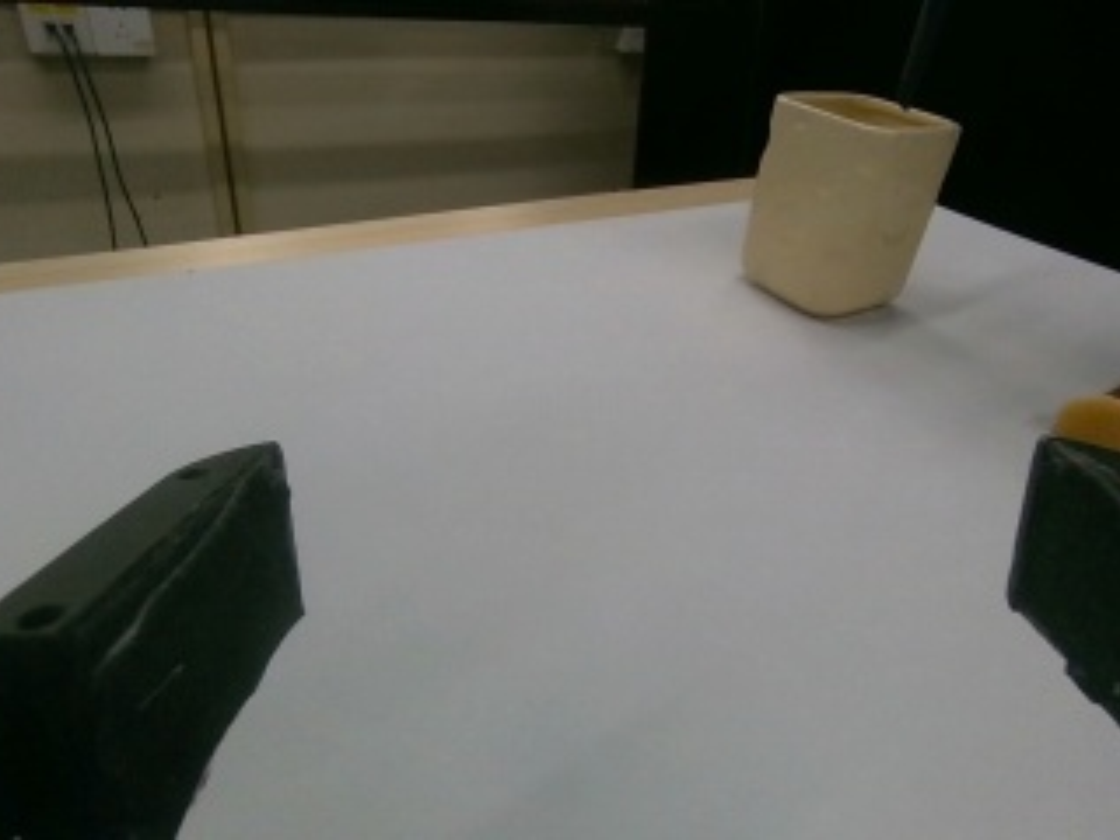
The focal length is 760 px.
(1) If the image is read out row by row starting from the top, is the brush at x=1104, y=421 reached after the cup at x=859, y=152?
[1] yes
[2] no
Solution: 1
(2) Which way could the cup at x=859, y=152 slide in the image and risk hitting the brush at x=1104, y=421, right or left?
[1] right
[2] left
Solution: 1
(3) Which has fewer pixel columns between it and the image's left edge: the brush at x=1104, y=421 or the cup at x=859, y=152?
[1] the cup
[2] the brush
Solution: 1
